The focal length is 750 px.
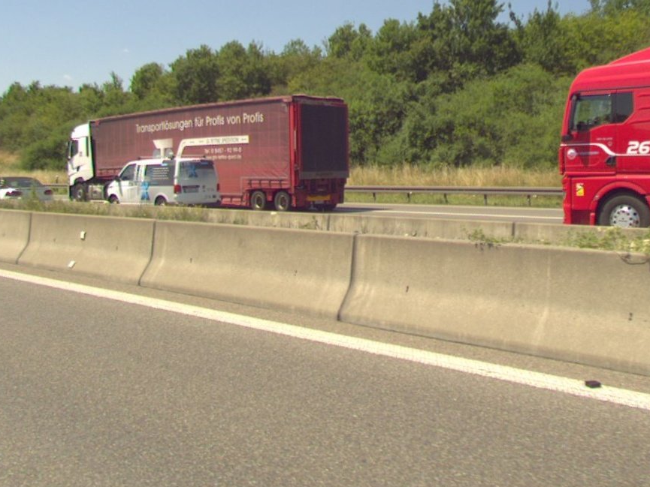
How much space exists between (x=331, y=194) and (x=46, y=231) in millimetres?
15338

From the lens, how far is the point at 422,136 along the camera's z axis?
4152cm

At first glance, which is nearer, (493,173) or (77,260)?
(77,260)

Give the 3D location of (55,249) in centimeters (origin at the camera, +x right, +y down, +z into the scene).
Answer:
(-397, 6, 1152)

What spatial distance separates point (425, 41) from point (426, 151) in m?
11.4

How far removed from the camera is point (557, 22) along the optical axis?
160 feet

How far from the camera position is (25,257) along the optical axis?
12039 millimetres

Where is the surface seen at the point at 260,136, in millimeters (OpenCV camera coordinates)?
(-2323, -3773, 27187)

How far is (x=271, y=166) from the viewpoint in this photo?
26868 millimetres

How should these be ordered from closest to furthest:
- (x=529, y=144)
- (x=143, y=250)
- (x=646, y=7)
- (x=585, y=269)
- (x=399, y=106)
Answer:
(x=585, y=269)
(x=143, y=250)
(x=529, y=144)
(x=399, y=106)
(x=646, y=7)

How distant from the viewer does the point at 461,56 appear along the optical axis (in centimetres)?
4807

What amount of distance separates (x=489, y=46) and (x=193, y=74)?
106 feet

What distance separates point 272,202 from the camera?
27298 millimetres

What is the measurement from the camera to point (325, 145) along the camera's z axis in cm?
2578

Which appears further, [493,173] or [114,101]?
[114,101]

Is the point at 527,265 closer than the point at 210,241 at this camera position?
Yes

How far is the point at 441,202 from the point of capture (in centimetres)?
3391

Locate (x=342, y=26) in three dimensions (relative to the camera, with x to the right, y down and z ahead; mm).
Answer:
(1635, -19584, 67954)

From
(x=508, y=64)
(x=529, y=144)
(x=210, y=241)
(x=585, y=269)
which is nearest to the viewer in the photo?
(x=585, y=269)

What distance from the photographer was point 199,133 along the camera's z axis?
29.8 metres

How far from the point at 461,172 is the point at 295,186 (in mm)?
16243

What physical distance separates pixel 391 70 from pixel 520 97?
1189 centimetres

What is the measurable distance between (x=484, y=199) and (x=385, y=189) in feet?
28.2
